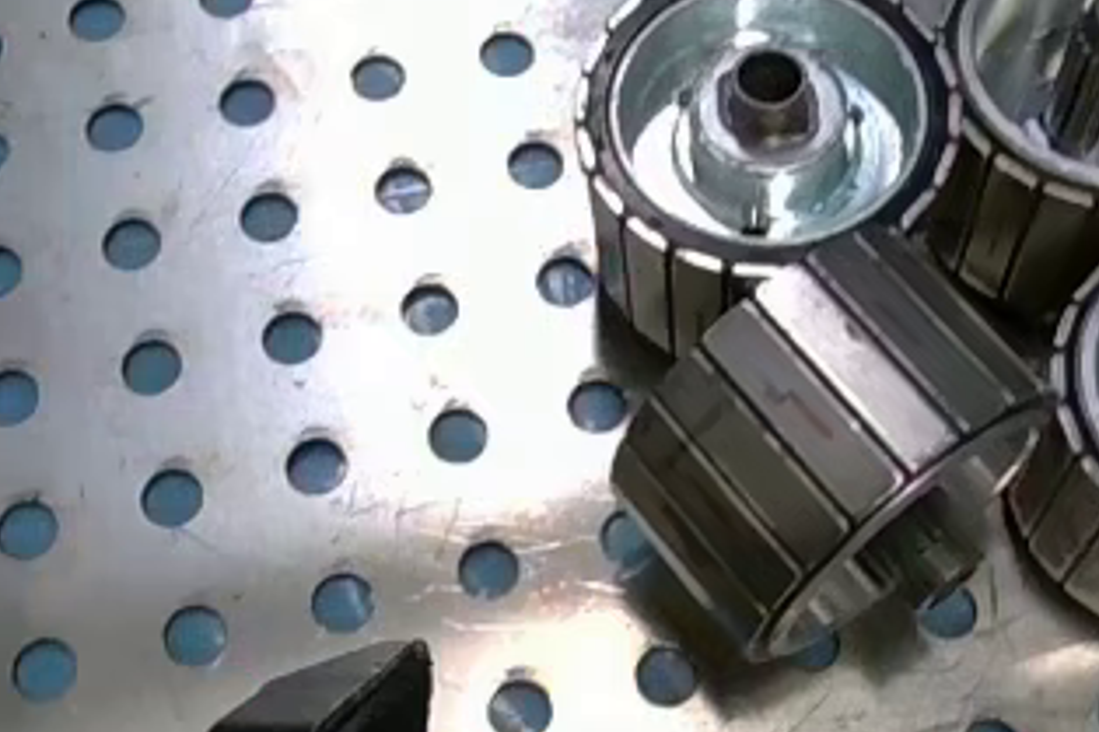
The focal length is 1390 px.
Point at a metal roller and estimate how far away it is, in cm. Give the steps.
Position in the image: (813, 467)
Edges: (690, 583), (984, 324)
Span in pixels = √((984 − 690)² + (583 − 324)²) = 392 px
True span ≈ 3.3 cm
Distance = focal length × true span ÷ span in pixels = 1390 × 3.3 ÷ 392 = 11.7 cm
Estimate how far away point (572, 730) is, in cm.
13.5
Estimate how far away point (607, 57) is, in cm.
13.2
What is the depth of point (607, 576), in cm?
14.0
